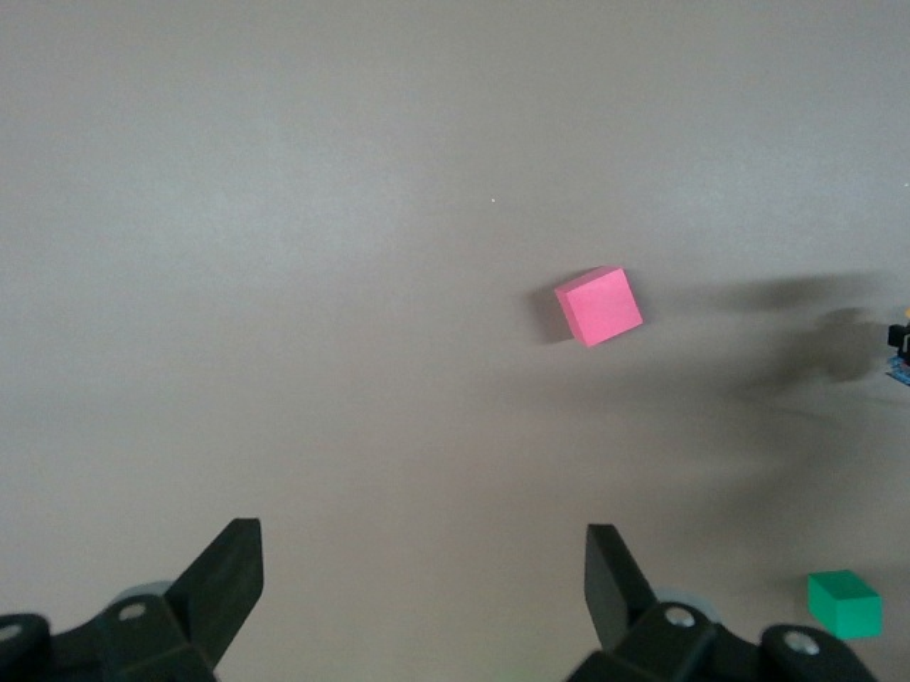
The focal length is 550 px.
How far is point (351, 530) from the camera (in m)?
0.638
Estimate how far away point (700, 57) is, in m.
0.551
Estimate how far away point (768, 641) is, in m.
0.098
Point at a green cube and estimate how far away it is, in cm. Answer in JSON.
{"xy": [845, 603], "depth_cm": 60.7}
